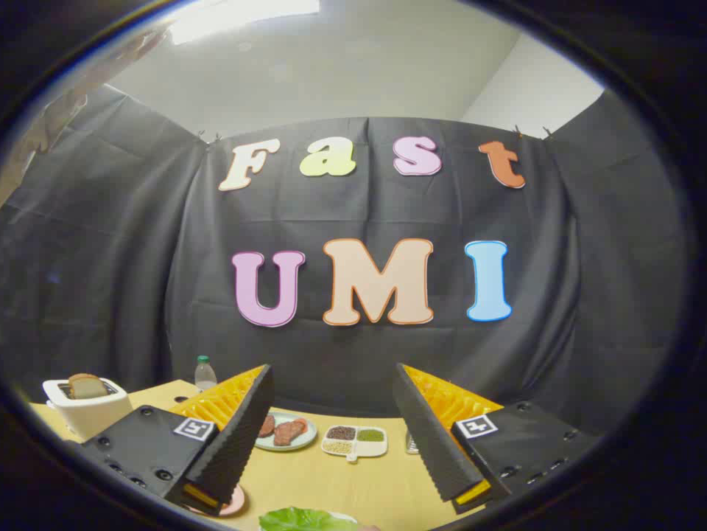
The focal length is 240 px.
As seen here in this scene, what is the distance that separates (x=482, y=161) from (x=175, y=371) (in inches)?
65.40

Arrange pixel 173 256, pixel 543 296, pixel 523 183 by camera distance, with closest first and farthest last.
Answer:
1. pixel 543 296
2. pixel 523 183
3. pixel 173 256

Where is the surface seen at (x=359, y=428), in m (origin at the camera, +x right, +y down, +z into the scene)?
(0.023, 0.508, 0.515)

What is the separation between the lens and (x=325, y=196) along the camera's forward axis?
84.2 cm

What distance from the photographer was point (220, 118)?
120.8 cm

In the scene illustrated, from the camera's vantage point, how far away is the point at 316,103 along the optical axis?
1.302 metres

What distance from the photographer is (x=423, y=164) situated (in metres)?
0.815

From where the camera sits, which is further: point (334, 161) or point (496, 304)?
point (334, 161)

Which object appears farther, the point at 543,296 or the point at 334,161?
the point at 334,161

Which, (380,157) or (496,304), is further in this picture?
(380,157)

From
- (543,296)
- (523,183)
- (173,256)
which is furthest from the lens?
(173,256)

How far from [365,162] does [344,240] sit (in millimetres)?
367

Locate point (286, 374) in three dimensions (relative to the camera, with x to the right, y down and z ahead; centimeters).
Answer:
(-23.2, 43.5, 74.2)

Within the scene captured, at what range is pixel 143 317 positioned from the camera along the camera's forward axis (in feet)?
2.337

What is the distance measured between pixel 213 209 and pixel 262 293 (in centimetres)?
50.8

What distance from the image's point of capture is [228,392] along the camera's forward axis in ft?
0.303

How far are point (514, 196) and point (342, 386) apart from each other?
99.8 cm

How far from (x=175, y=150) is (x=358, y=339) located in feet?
4.420

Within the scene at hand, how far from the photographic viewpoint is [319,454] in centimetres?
39.3

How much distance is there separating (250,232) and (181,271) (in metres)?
0.395

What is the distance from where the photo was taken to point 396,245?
2.504ft

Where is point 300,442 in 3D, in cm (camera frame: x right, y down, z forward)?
(-12.4, 50.5, 43.6)

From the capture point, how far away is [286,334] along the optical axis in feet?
2.513
